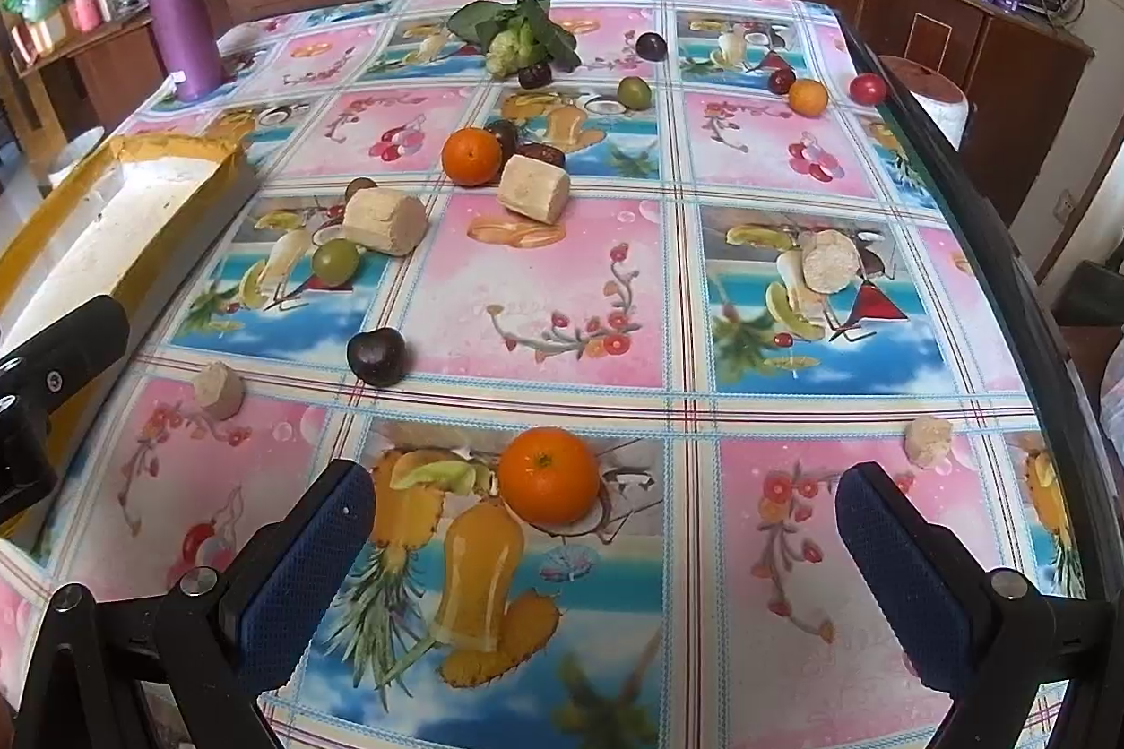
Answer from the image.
<question>Determine whether the orange at (549,480) is narrower than 7.4 cm. (yes/no)</question>
<answer>Yes.</answer>
<question>Hey, which is nearer the camera, the green fruit at (334,262) or the orange at (549,480)?</question>
<answer>The orange.</answer>
<question>Say how far the orange at (549,480) is from the green fruit at (334,262).</question>
<answer>~16.3 cm.</answer>
